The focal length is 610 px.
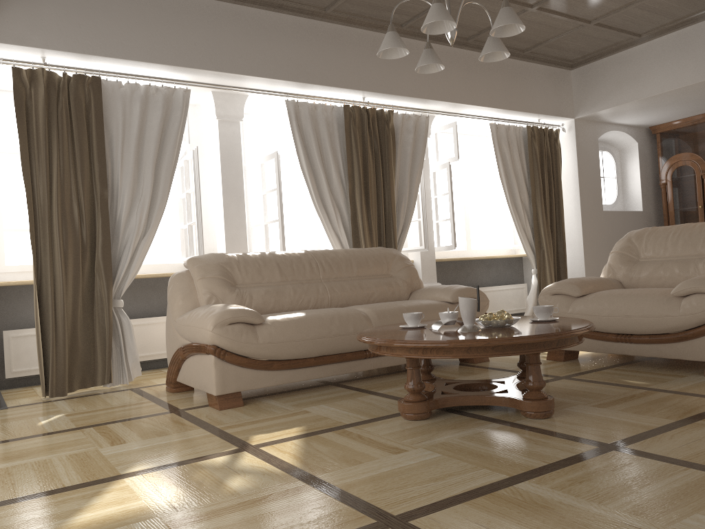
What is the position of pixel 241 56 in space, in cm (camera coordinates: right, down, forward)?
(-87, -163, 477)

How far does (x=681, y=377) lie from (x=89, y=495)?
9.96ft

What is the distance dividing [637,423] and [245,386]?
6.52 feet

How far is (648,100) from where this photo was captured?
638cm

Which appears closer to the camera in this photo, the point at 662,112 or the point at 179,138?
the point at 179,138

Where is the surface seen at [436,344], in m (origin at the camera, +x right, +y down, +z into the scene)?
(0.35, 0.34, 2.57)

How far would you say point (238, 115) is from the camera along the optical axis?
17.3 ft

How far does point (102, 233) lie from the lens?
4258 mm

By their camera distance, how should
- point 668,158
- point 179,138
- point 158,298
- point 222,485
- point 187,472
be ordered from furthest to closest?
point 668,158, point 158,298, point 179,138, point 187,472, point 222,485

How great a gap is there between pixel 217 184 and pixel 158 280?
0.97 metres

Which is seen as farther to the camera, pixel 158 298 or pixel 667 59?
pixel 667 59

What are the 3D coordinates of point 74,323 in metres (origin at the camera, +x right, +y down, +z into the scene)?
(-1.89, 0.40, 4.15)

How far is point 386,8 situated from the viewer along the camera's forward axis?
5.13m

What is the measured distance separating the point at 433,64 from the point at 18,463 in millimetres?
2843

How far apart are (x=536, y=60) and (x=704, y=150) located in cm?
240

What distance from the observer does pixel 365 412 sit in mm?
3056

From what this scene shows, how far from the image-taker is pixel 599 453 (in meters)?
2.18

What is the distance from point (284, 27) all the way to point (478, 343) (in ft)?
11.6

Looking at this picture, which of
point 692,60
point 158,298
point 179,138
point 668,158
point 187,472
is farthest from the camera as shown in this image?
point 668,158

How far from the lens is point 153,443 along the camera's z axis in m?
2.71

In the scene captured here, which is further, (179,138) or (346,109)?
(346,109)

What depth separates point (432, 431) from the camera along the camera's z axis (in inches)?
103

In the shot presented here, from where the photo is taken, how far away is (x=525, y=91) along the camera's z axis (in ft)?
21.5
